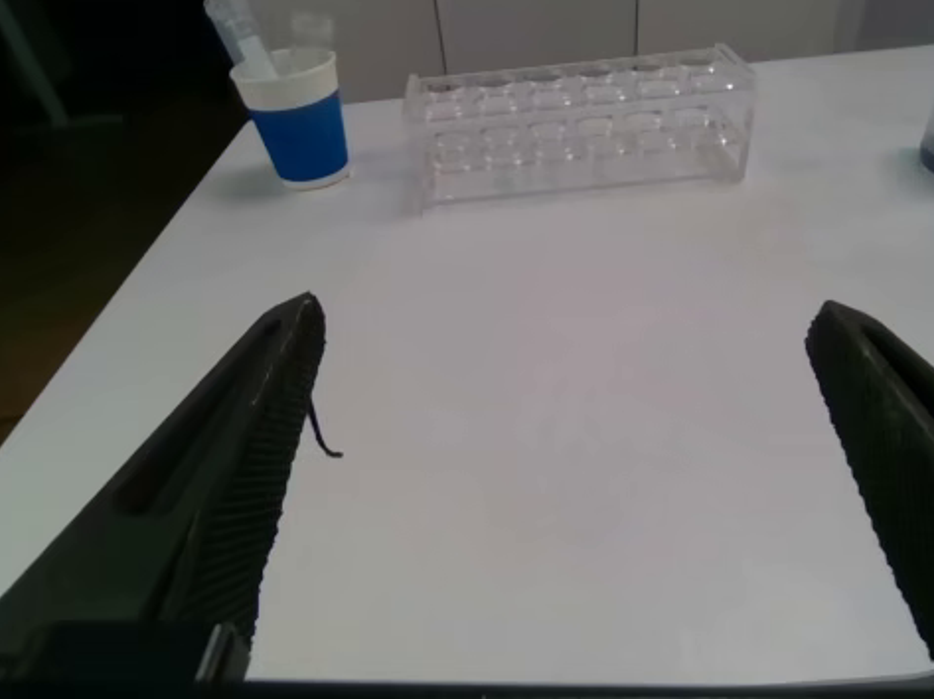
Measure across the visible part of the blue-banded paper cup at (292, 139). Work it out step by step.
Physical span ≈ 8.6 cm
Endpoints: (284, 76), (299, 187)
Span in pixels = √((299 - 284)² + (187 - 76)²) = 112 px
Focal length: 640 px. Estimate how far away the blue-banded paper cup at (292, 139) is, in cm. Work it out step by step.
Depth = focal length · physical span / span in pixels = 640 · 8.6 / 112 = 49.1 cm
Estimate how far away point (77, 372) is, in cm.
36.1
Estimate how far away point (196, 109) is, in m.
2.98
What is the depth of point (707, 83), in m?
0.43
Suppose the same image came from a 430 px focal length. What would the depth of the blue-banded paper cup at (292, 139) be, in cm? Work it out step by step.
Depth = focal length · physical span / span in pixels = 430 · 8.6 / 112 = 33.0 cm
